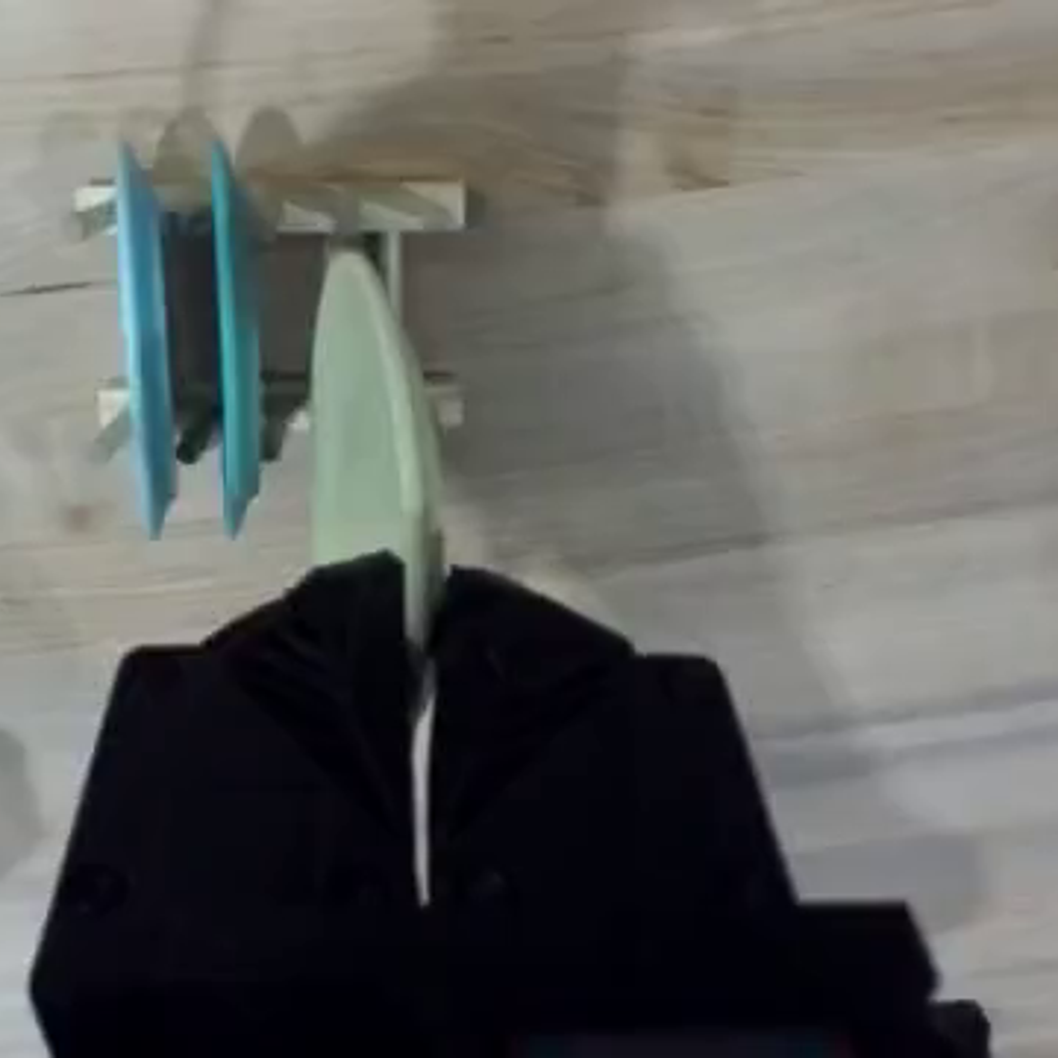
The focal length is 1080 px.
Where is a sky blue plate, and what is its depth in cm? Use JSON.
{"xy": [142, 224], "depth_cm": 26.4}
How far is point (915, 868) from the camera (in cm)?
47.0
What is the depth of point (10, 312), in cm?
37.2
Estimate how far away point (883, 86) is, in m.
0.358
